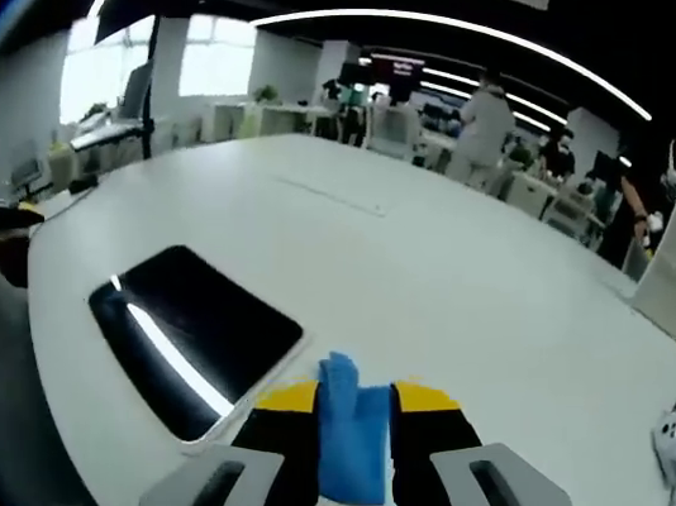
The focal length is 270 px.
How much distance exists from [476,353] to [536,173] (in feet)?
11.229

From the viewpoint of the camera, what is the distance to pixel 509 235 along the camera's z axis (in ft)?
1.941

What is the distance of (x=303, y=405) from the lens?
0.268 ft

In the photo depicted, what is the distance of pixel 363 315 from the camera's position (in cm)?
28.1

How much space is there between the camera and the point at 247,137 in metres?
3.775

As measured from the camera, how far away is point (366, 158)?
3.155 feet

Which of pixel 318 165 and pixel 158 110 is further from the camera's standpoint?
pixel 158 110

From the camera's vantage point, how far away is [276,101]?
4.099 meters

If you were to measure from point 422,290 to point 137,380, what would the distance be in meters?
0.335

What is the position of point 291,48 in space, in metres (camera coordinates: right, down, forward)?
(-1.118, -4.880, 4.935)

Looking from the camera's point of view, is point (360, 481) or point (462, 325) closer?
point (360, 481)

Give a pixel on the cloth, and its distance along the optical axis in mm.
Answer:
[347, 440], 147 mm

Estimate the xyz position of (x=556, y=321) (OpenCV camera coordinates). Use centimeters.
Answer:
(35.8, 10.9, 32.0)

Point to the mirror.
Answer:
[193,332]

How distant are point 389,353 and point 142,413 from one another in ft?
0.756

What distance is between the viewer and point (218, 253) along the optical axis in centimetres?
32.8

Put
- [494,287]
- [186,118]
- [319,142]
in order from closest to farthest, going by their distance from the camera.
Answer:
[494,287], [319,142], [186,118]

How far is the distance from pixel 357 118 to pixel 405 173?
4054 millimetres

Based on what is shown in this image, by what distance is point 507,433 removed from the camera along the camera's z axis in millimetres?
168
